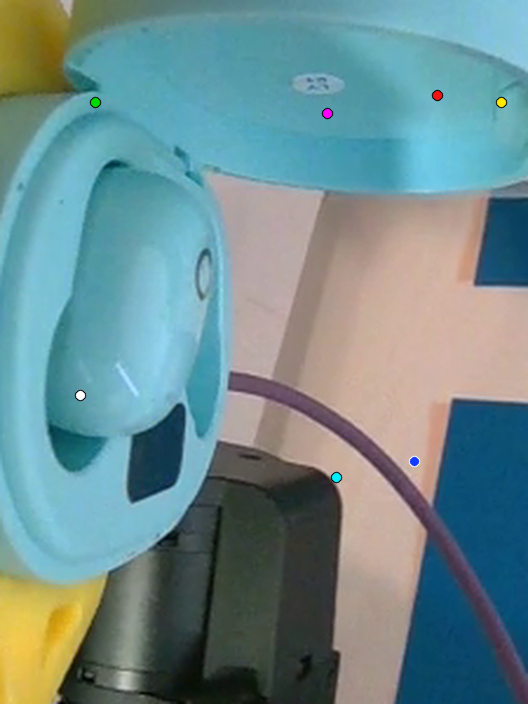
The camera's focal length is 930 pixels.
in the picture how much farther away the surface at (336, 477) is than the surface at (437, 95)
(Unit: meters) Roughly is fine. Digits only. 0.68
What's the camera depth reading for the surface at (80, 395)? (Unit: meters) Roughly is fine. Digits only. 0.07
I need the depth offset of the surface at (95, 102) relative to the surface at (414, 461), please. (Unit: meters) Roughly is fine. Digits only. -0.67
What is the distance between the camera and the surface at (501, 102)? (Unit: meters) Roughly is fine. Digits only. 0.08
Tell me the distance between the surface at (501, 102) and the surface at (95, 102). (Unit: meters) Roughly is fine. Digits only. 0.04
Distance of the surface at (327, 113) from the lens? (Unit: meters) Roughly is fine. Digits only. 0.09
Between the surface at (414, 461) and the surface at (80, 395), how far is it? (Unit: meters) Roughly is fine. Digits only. 0.69
